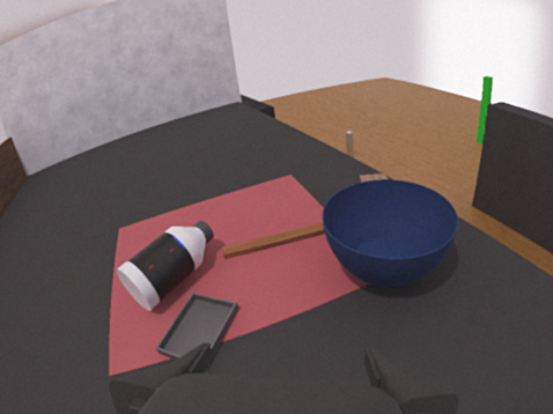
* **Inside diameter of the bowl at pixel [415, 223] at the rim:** 14.4cm
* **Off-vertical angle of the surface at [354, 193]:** 7°
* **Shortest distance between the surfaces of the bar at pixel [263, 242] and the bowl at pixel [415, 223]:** 3.3cm
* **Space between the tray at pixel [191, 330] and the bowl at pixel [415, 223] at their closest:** 11.6cm
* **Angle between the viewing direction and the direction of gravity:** 58°
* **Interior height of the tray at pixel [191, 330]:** 0.9cm
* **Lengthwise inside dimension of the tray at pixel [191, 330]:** 7.8cm
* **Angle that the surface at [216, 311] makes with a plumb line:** 89°
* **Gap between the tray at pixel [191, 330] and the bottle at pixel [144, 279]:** 2.3cm
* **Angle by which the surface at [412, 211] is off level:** 67°
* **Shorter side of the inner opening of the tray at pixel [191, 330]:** 5.4cm
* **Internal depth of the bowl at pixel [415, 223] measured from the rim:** 7.0cm
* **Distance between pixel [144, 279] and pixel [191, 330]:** 7.5cm
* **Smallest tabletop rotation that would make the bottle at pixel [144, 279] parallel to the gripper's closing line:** 60°
